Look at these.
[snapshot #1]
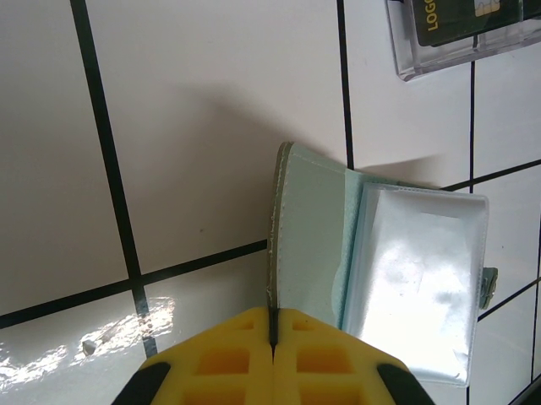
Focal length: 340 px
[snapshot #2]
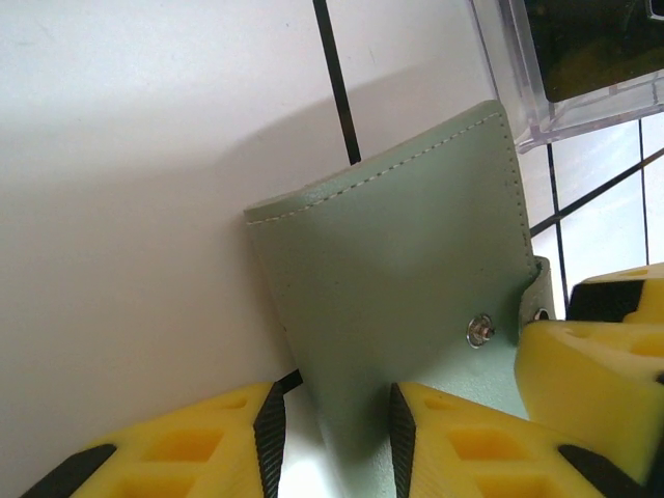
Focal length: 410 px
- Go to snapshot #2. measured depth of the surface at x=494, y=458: 70 millimetres
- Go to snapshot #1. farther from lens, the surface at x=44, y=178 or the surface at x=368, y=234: The surface at x=368, y=234
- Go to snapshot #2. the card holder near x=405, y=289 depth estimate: 89 millimetres
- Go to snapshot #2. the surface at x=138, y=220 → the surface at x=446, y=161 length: 64 millimetres
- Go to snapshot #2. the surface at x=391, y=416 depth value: 94 millimetres
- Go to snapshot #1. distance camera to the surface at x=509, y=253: 242 millimetres
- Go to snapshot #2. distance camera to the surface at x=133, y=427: 70 millimetres
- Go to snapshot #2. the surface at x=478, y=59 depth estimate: 132 millimetres
